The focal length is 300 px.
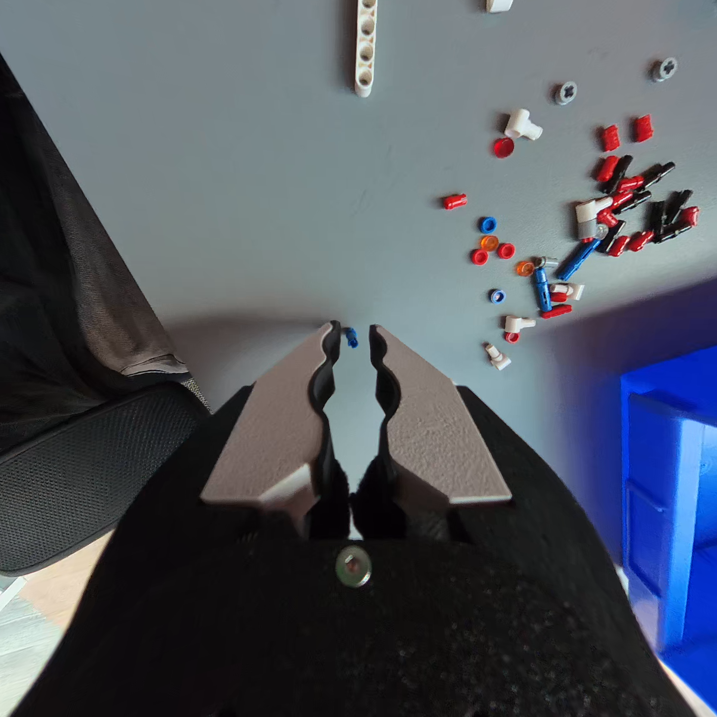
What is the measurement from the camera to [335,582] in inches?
1.89

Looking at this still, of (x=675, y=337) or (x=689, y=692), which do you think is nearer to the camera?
(x=675, y=337)

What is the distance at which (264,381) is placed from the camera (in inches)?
3.81

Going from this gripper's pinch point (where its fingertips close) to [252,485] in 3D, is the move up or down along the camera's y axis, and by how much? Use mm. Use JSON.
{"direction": "down", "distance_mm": 43}

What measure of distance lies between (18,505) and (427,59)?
0.39 metres

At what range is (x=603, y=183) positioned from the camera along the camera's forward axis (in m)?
0.15

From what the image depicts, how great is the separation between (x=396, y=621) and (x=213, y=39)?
196mm

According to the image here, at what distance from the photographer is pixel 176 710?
0.120 feet

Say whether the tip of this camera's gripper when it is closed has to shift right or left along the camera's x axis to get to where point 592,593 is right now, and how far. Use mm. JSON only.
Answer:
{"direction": "right", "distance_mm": 39}

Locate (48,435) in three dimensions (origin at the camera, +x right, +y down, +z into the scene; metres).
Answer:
(-0.222, 0.055, 0.215)

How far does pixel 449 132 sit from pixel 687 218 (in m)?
0.13

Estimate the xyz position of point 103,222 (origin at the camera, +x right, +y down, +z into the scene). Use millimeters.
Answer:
(-120, -64, 141)

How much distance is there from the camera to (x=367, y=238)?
0.498ft

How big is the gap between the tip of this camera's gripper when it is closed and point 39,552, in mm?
327

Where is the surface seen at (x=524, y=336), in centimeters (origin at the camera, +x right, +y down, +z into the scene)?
(9.6, -1.3, 17.5)

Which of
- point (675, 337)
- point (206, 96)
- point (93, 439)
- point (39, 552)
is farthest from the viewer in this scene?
point (39, 552)

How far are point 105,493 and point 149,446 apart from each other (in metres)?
0.05

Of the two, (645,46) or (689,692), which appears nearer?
(645,46)

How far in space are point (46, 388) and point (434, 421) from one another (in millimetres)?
359

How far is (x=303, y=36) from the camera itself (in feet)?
0.41

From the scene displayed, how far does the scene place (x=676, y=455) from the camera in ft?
0.48

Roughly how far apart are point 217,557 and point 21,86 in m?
0.20

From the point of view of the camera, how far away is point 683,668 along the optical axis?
197 mm

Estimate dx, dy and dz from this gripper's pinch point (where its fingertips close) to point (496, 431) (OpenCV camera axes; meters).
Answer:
(0.037, 0.034, -0.073)

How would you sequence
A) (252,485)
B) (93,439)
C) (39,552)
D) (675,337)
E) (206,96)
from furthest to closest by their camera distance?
(39,552) → (93,439) → (675,337) → (206,96) → (252,485)

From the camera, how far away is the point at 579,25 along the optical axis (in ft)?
0.42

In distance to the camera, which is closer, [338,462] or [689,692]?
[338,462]
